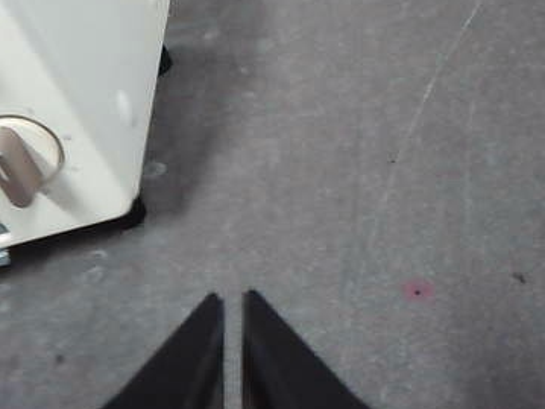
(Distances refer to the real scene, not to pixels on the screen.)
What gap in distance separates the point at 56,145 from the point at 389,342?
6.15 inches

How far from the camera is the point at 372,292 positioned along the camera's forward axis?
0.280 meters

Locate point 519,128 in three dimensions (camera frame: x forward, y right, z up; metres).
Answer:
(0.318, 0.112, 0.035)

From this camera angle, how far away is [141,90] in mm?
358

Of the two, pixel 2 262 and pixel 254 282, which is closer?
pixel 254 282

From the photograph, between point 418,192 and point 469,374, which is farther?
point 418,192

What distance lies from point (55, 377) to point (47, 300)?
0.159 feet

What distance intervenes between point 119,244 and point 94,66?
95 millimetres

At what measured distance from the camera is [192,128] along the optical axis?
40.1 centimetres

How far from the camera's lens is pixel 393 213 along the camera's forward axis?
306 mm

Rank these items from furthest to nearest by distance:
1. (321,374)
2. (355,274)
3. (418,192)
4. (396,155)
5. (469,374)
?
(396,155), (418,192), (355,274), (469,374), (321,374)

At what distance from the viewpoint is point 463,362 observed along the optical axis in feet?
0.812

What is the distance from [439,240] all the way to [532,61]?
122 millimetres

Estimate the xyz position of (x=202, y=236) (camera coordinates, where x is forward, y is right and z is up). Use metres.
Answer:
(0.334, -0.034, -0.016)

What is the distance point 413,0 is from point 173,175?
187 mm

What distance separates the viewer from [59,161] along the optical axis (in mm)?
292

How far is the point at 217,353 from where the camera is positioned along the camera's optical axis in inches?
4.00

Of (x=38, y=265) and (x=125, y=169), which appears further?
(x=38, y=265)

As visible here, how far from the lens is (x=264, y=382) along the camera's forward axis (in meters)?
0.090

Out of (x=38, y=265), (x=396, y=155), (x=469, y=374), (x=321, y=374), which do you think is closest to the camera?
(x=321, y=374)

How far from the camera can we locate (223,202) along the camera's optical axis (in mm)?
346

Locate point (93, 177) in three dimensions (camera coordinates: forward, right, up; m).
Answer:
(0.301, -0.080, 0.012)

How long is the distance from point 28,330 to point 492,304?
0.681ft
